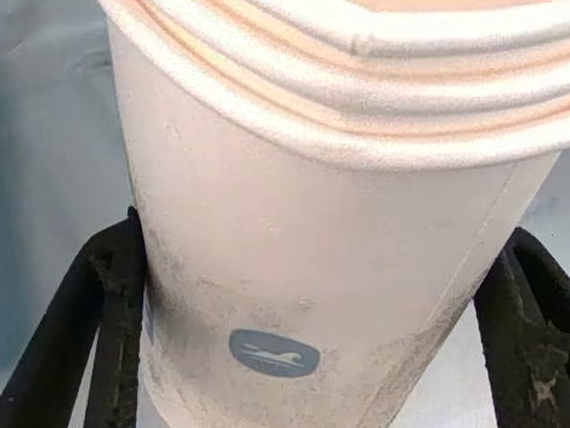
Input: Guess how far the spot at pixel x=187, y=361 is from the lens.
(A) 7.7 centimeters
(B) 13.2 centimeters
Output: B
Input: Distance of the spot at pixel x=44, y=165 from the lens?
(A) 118.3 centimeters
(B) 55.4 centimeters
(C) 26.0 centimeters
Output: C
Input: depth of the spot at pixel x=523, y=333
(A) 2.6 centimeters
(B) 1.3 centimeters
(C) 5.3 centimeters
(D) 10.8 centimeters
Output: D
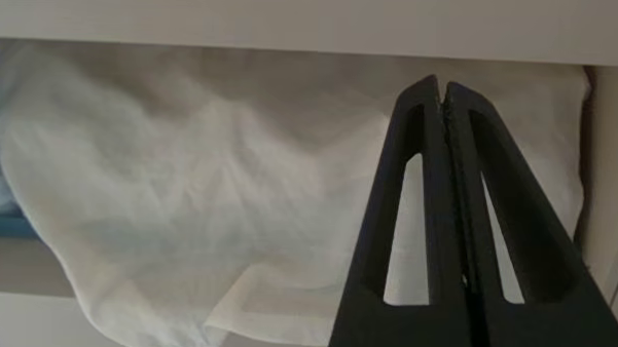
Input: Guess how far the spot at pixel x=610, y=194 is from the lens.
(A) 45.3 centimeters
(B) 137.3 centimeters
(C) 94.9 centimeters
(D) 65.6 centimeters
Output: D
Input: Distance of the spot at pixel x=151, y=188 from the lens?
(A) 81.1 centimeters
(B) 54.5 centimeters
(C) 36.6 centimeters
Output: A
Input: depth of the spot at pixel x=584, y=187
(A) 75.5 centimeters
(B) 25.1 centimeters
(C) 43.5 centimeters
Output: A
